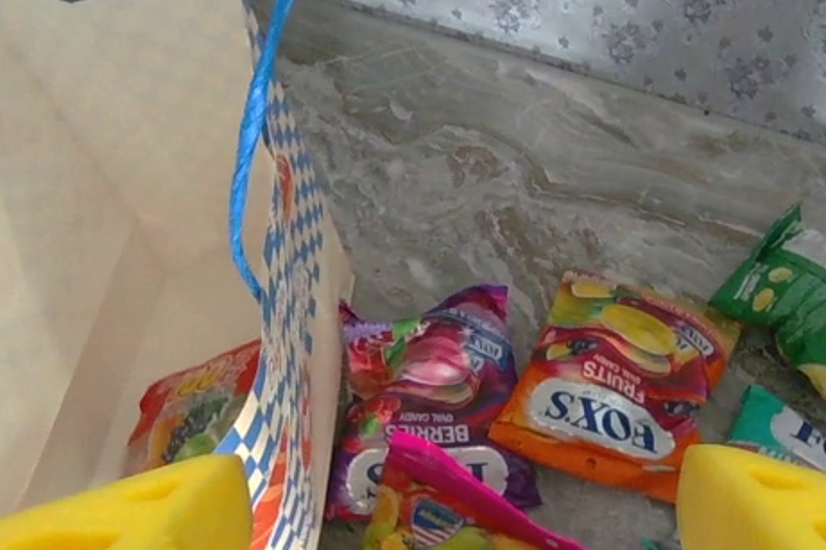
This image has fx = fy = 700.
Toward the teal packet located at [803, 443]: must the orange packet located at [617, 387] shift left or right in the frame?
Right.

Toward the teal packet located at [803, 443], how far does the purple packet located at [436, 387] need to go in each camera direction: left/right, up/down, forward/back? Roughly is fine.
9 in right, 1 in down, 1 in back.

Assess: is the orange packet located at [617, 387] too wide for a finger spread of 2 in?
Yes.

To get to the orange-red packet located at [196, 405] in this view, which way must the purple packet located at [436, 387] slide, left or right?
Left.

